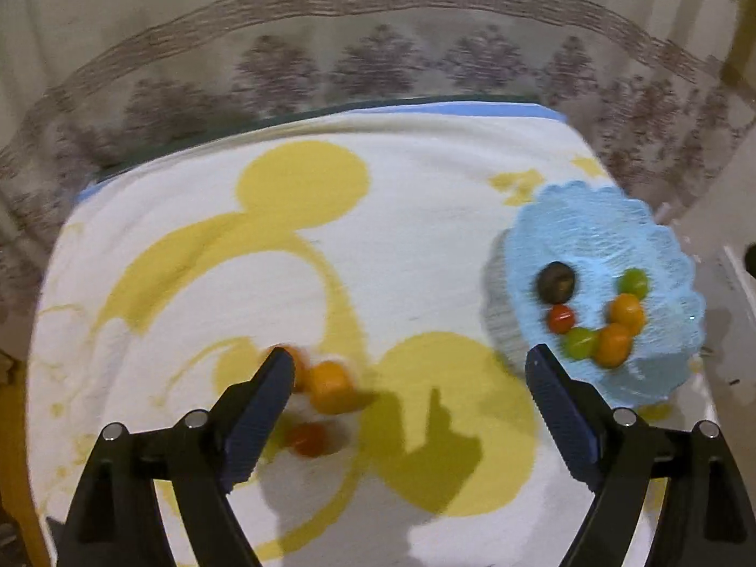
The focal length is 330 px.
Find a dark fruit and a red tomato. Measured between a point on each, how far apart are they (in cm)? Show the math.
Dark fruit: pixel (555, 281), depth ≈ 26.1 cm
Red tomato: pixel (562, 318), depth ≈ 25.0 cm
Gap across the image ≈ 3.0 cm
Depth gap = 26.1 − 25.0 = 1.1 cm
Distance = √(gap across the image² + depth gap²) = √(3.0² + 1.1²) = 3.2 cm
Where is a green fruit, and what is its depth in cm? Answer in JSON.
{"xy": [633, 281], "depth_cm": 26.5}
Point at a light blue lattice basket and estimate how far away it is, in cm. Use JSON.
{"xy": [603, 233], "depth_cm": 30.4}
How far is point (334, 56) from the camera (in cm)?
37.4
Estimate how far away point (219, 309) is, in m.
0.27
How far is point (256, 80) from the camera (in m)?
0.38
